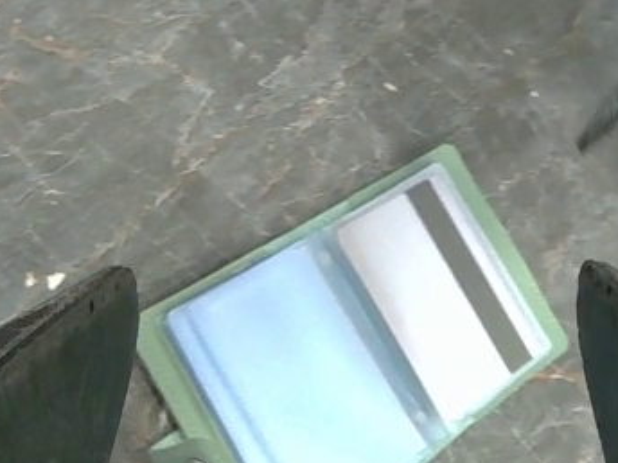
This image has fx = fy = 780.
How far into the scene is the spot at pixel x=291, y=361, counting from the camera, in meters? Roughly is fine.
That's 0.28 meters.
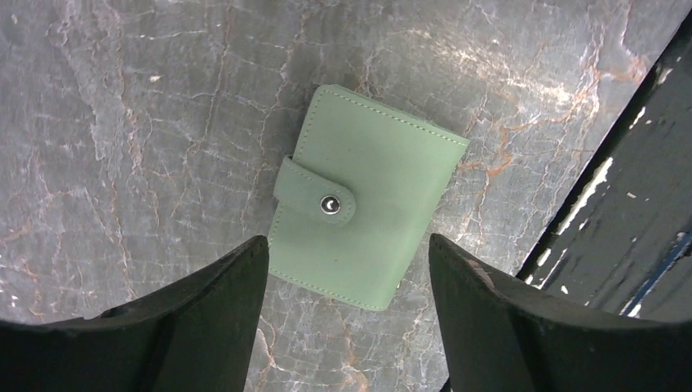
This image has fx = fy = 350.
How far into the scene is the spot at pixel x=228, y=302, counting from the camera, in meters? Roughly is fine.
That's 0.10 meters.
